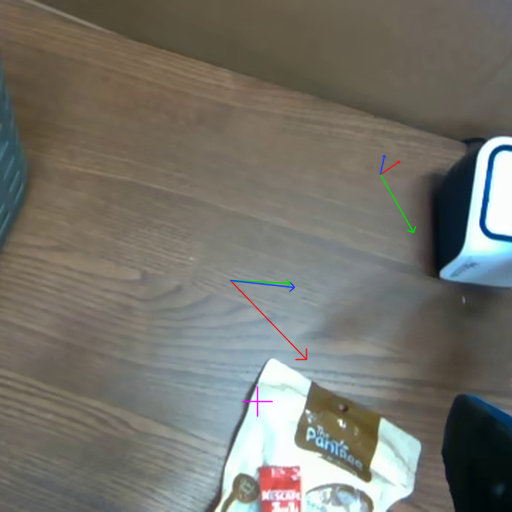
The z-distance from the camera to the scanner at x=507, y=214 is 40.4 cm.
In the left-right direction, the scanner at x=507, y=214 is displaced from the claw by 27.7 cm to the right.
